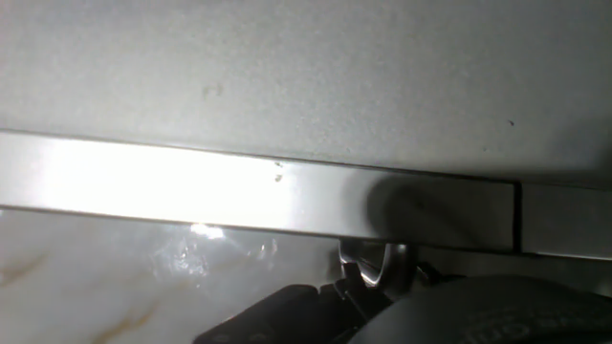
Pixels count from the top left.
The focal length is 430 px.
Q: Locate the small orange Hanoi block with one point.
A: I don't see the small orange Hanoi block anywhere in the frame.
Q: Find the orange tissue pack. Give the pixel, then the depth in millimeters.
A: I can't tell, because I don't see any orange tissue pack.
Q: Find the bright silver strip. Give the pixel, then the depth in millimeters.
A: <191, 195>, 139 mm
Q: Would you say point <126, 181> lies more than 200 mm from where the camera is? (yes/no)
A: no
